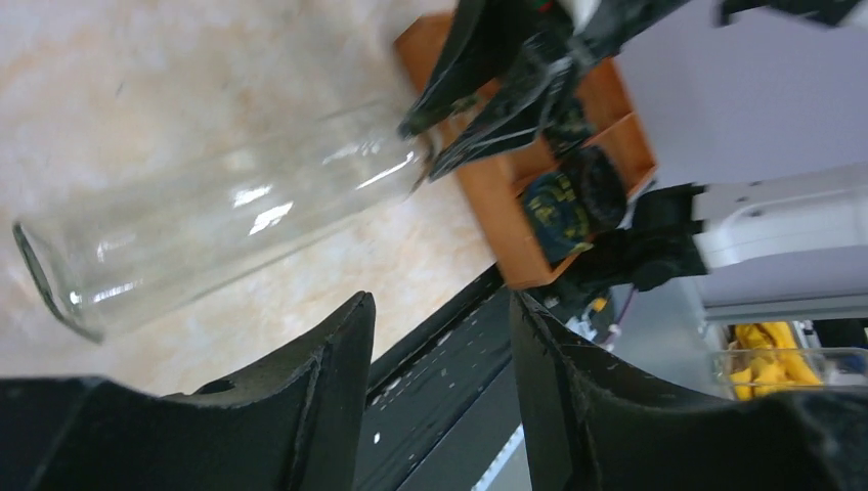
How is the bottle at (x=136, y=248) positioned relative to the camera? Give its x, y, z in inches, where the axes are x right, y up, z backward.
(-6.7, -0.1, -9.7)
